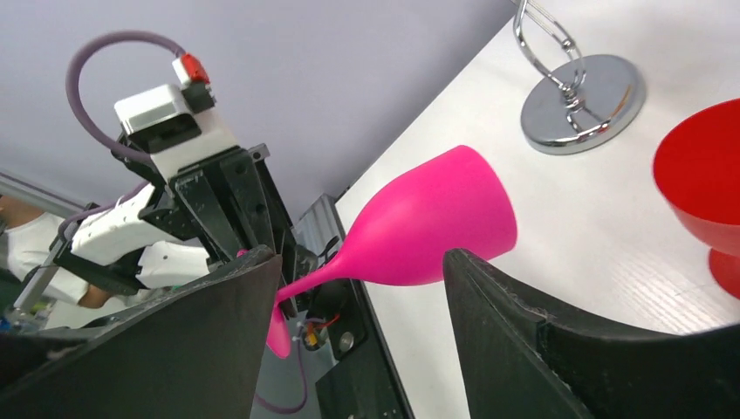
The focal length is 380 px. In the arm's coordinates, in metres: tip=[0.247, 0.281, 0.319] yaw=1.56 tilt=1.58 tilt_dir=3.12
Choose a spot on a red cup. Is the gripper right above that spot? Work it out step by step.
Red cup: at (697, 154)
Where the gripper would land: (616, 401)
Gap right in the image ≈ 0.132 m
Gap up in the image ≈ 0.099 m
Image right, in the arm's axes = (cos(yaw), sin(yaw)) = (cos(1.56), sin(1.56)) = (0.011, 1.000)
Image up, in the arm's axes = (-sin(yaw), cos(yaw)) = (-1.000, 0.011)
Move = gap right × image right + gap up × image up = 0.132 × (0.011, 1.000) + 0.099 × (-1.000, 0.011) = (-0.098, 0.133) m
Target = tip + move = (0.247, 0.281) + (-0.098, 0.133) = (0.149, 0.414) m
Distance to move = √((-0.098)² + 0.133²) = 0.165 m
Lined up (within 0.02 m)? 0.165 ≥ 0.02, so no
